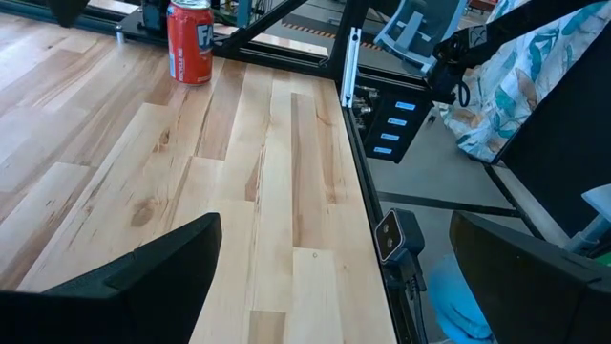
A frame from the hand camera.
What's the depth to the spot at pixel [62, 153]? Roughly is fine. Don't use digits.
Thirty-five centimetres.
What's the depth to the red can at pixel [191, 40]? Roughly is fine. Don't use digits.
Forty-six centimetres.
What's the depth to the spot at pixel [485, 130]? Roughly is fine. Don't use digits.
Two hundred twenty-two centimetres.
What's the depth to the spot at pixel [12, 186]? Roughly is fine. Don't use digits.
Thirty centimetres.
